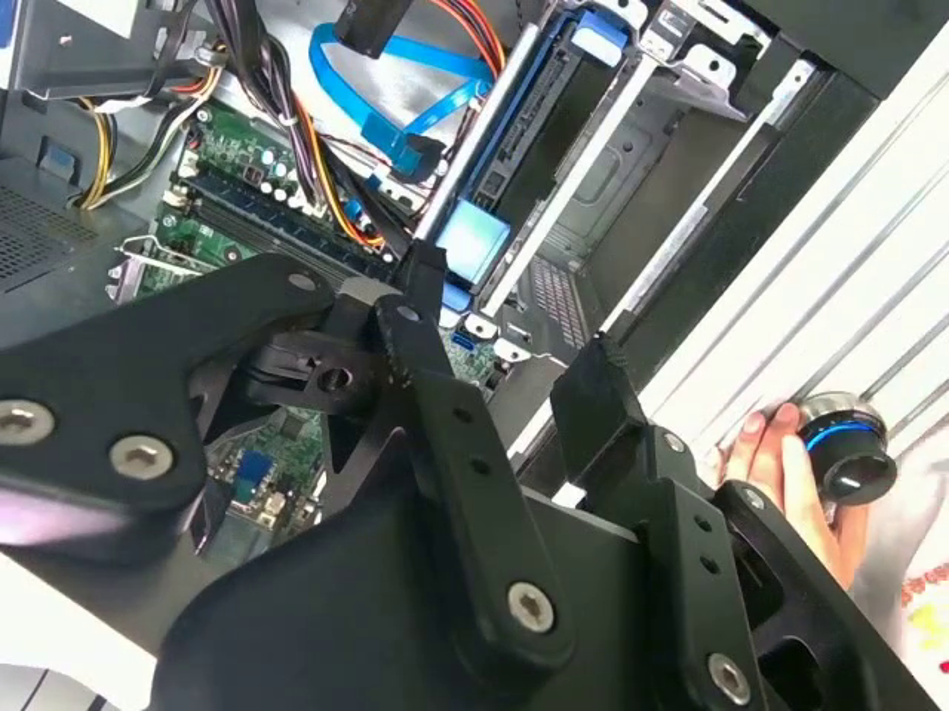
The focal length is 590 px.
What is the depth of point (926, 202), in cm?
35.5
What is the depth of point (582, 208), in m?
0.364
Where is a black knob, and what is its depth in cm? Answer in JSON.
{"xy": [841, 433], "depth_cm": 39.2}
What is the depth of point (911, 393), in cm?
41.4
